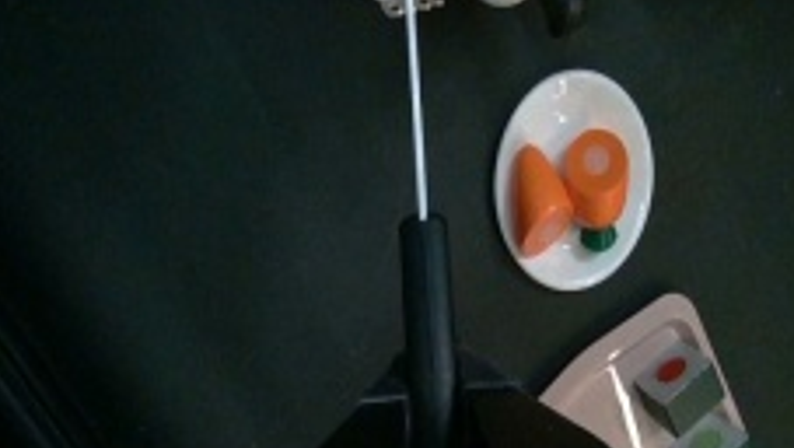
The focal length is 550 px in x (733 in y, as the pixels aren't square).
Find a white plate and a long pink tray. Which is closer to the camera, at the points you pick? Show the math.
White plate: pixel (561, 110), depth: about 31.5 cm
Long pink tray: pixel (596, 390), depth: about 35.1 cm
Depths: 31.5 < 35.1
Closer to the camera: white plate
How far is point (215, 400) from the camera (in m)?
0.337
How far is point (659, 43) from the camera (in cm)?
32.0
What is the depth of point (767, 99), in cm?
33.0
